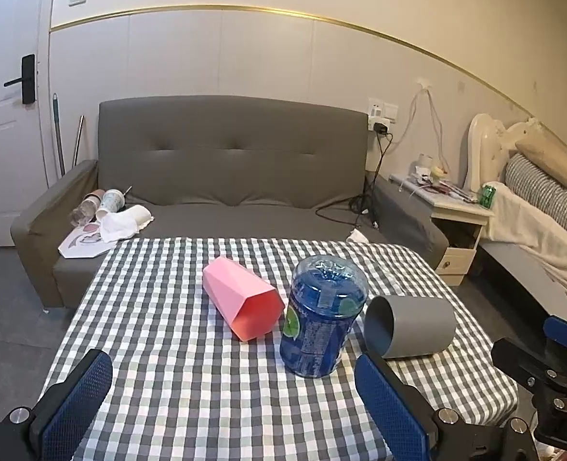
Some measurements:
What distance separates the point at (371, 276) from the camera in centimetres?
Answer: 46.7
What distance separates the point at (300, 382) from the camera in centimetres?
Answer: 26.6
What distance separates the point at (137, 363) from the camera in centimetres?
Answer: 24.6
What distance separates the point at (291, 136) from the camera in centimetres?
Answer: 118.9
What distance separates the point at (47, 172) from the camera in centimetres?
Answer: 109.1
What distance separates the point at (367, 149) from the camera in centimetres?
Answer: 134.4
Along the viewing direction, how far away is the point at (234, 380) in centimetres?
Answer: 25.6
